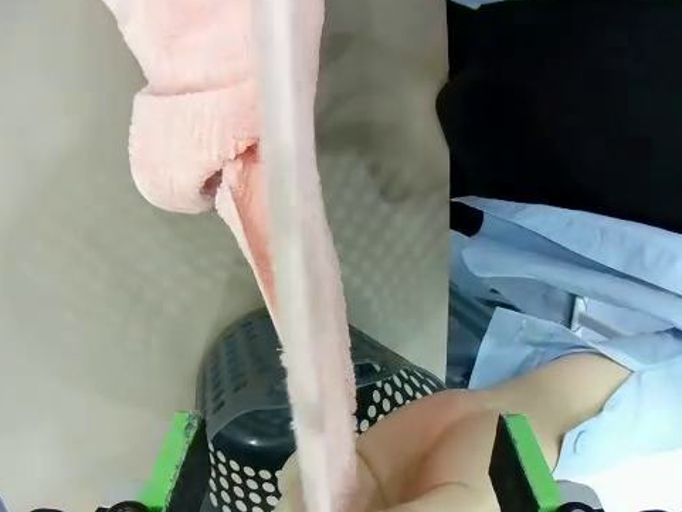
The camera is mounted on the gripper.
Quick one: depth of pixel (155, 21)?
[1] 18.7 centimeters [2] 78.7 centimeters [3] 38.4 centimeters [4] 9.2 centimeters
3
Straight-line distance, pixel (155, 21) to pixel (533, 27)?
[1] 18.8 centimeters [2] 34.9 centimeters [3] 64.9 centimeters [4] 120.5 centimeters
2
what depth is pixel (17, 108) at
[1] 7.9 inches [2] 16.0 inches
2
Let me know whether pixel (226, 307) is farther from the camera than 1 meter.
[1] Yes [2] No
2
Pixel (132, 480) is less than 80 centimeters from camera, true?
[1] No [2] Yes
2
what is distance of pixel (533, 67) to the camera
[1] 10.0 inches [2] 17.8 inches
2
